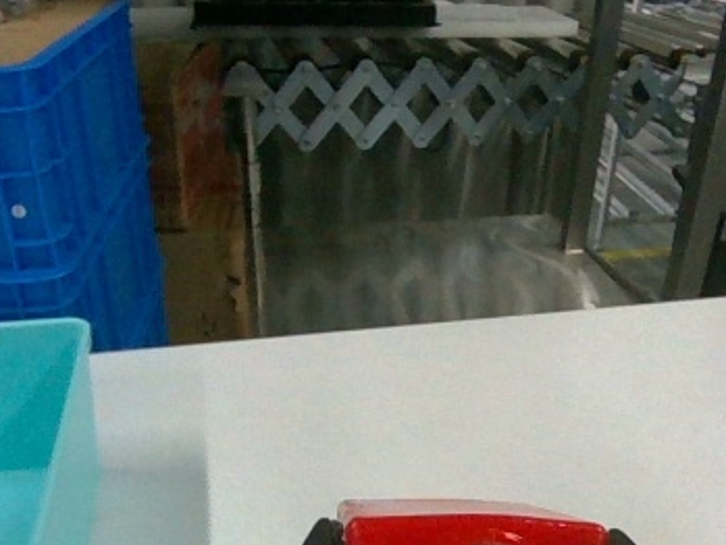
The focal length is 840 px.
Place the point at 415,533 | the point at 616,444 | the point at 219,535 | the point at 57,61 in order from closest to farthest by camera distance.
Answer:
1. the point at 415,533
2. the point at 219,535
3. the point at 616,444
4. the point at 57,61

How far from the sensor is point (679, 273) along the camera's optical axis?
1.13 meters

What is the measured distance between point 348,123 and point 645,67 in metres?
0.60

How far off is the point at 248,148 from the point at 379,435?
1.02 m

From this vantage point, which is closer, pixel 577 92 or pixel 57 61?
pixel 57 61

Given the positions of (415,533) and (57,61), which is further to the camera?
(57,61)

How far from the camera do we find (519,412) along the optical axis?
594 millimetres

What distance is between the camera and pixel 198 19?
1643mm

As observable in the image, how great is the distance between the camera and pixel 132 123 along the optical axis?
3.054 ft

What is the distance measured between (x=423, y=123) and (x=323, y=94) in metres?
0.19

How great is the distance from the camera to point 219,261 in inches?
44.44

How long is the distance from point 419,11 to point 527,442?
1.25 metres

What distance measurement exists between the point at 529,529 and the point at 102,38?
0.82 metres

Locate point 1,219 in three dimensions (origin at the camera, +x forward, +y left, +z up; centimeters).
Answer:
(65.2, 27.6, 3.8)

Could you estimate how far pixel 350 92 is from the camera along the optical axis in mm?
1572

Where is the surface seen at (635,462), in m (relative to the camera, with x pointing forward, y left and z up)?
(0.546, -0.182, -0.128)

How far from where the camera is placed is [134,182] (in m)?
0.93

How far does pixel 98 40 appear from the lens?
0.82 meters

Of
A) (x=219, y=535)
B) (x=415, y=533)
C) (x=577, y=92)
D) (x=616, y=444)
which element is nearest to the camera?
(x=415, y=533)

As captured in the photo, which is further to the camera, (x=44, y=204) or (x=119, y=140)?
(x=119, y=140)

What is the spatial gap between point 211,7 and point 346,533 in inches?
65.73

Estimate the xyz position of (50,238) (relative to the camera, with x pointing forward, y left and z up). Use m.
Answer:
(0.666, 0.244, 0.025)

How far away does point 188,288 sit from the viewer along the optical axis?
1.13 metres
